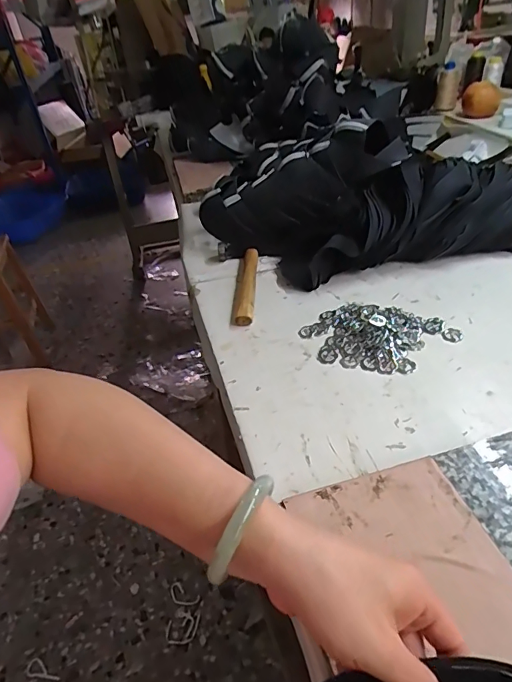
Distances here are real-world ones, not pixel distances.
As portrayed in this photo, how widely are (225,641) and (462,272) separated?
35.07 inches

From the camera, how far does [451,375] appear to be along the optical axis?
0.55 m

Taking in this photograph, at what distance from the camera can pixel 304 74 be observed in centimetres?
120.1

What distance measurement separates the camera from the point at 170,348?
6.133 feet

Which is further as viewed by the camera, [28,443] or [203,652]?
[203,652]

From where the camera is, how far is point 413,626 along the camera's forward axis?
250mm

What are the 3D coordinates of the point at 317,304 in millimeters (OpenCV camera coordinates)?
(95, -56, 701)

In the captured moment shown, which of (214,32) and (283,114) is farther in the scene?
(214,32)

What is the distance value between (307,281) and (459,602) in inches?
19.99

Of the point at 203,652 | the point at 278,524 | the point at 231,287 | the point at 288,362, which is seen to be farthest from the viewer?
the point at 203,652

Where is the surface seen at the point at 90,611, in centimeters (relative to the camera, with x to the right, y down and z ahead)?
(-38.7, 63.2, 106.5)

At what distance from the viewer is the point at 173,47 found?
2015 mm

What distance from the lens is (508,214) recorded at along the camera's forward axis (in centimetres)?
74.3

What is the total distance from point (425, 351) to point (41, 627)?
106.2 cm

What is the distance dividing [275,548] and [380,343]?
1.300 ft

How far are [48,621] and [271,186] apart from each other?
3.573ft

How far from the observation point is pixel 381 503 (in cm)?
39.5

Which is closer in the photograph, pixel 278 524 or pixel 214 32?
pixel 278 524

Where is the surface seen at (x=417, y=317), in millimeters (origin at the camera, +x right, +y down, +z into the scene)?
(228, -33, 645)

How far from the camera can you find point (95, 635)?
102.4 centimetres

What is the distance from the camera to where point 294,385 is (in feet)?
1.85

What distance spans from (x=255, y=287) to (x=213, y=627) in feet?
2.53

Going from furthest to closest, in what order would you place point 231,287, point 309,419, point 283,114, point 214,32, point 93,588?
point 214,32 → point 283,114 → point 93,588 → point 231,287 → point 309,419
